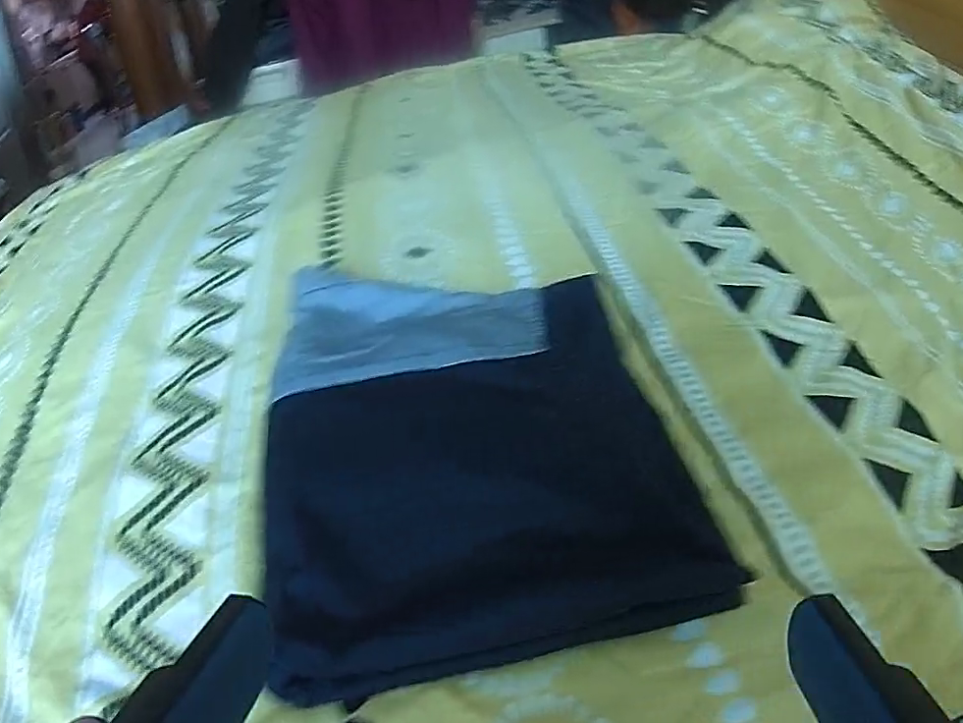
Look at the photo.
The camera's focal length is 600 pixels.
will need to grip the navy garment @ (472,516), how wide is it 25.4 cm
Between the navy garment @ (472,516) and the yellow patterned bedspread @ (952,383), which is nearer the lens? The navy garment
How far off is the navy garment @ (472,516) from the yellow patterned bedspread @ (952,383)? 41.2 cm
